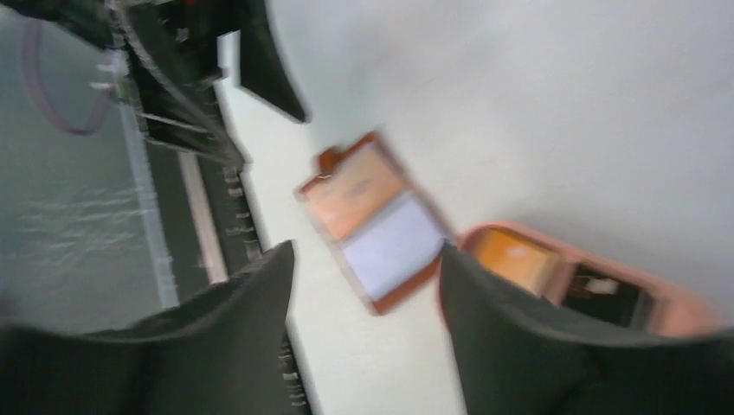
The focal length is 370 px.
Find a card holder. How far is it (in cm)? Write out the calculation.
Pixel: (376, 218)
Opposite edges: (328, 148), (420, 286)
Size in pixels = √((420 − 328)² + (286 − 148)²) = 166 px
True size ≈ 16.9 cm
Depth = focal length × true size / size in pixels = 370 × 16.9 / 166 = 37.7 cm
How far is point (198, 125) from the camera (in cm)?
26.0
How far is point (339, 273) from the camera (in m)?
0.378
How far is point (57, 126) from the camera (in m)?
0.535
